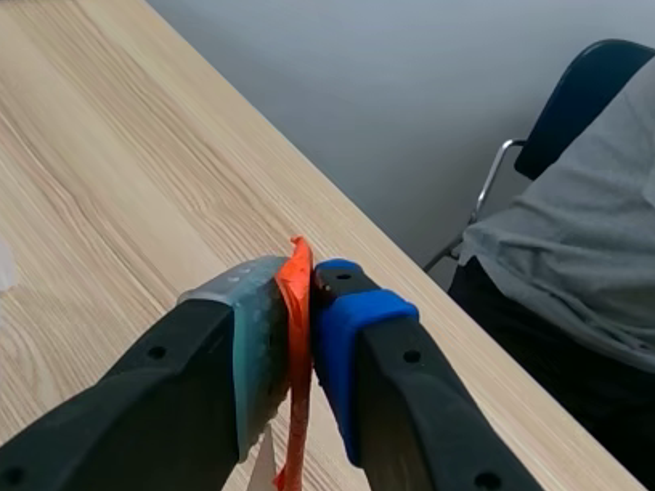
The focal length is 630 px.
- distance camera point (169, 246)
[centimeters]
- approx. 52.4 centimetres
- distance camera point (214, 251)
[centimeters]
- approx. 53.1 centimetres
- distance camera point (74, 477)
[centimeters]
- approx. 6.4 centimetres
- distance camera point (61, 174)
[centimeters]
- approx. 54.6 centimetres
